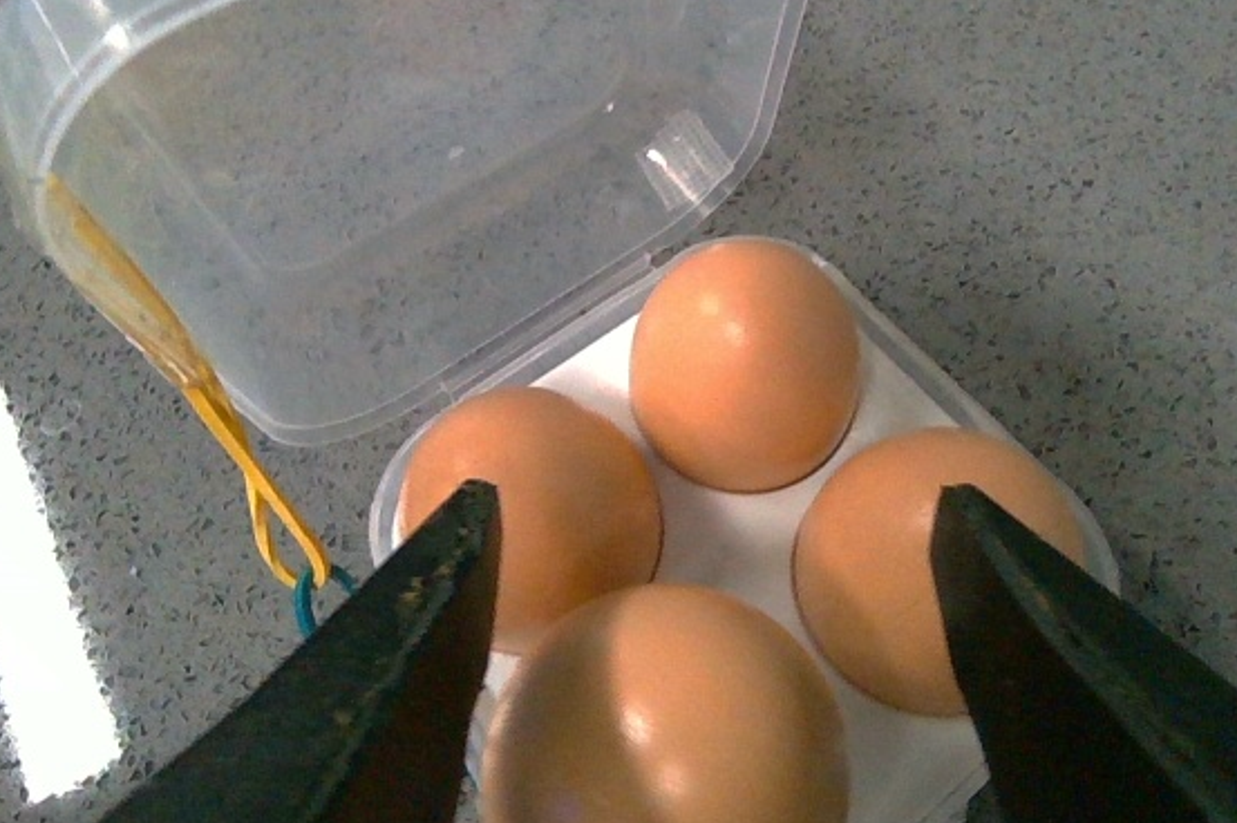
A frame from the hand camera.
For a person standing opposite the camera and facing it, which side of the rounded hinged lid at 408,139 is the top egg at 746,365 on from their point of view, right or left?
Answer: left
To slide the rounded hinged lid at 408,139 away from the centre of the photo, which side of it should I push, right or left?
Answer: right
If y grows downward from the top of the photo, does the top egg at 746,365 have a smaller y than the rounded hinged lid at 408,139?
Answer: no
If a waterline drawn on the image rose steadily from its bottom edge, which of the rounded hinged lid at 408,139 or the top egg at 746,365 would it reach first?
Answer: the top egg
